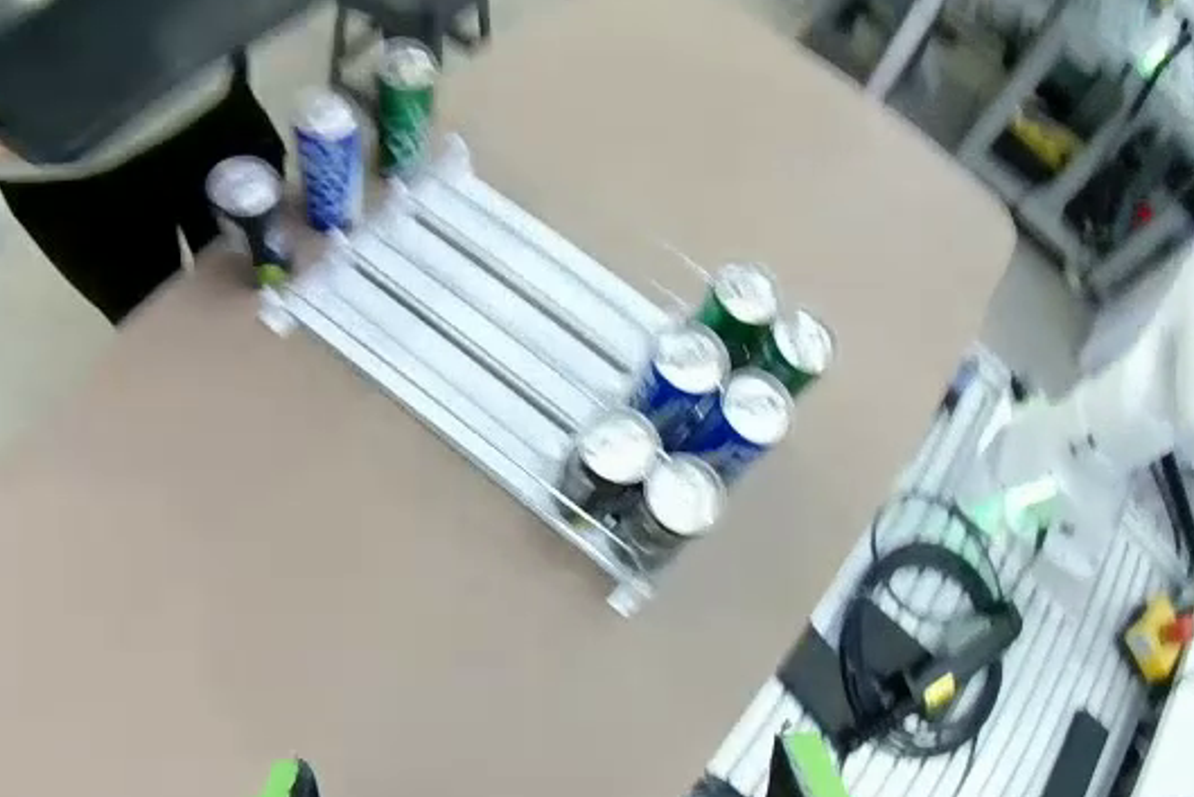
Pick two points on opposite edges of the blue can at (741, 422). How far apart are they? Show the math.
Real size ≈ 4.4 cm
Edge pixels: (717, 403), (770, 446)
Size in the image = √((770 − 717)² + (446 − 403)²) = 68 px
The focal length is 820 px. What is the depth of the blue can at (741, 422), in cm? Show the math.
Depth = focal length × real size / size in the image = 820 × 4.4 / 68 = 53.1 cm
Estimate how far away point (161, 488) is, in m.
0.60
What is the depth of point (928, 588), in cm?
80.0
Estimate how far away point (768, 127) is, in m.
0.78
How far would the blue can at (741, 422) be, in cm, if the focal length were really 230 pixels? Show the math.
Depth = focal length × real size / size in the image = 230 × 4.4 / 68 = 14.9 cm
